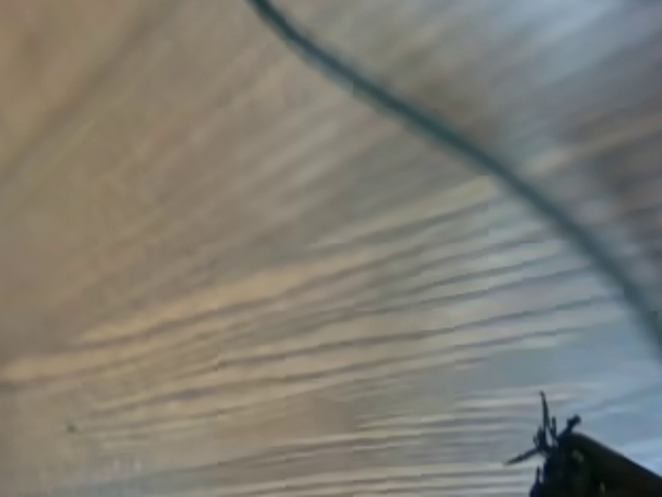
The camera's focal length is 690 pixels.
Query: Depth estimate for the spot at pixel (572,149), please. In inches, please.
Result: 8.0 in.
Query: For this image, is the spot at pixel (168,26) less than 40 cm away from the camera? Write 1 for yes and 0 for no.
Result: 1
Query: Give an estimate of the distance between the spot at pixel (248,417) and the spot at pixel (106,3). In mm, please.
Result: 173 mm.
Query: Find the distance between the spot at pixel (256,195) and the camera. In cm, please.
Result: 24.6 cm.
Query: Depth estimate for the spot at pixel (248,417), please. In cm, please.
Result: 28.3 cm.
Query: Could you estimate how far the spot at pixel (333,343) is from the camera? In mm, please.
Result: 255 mm.
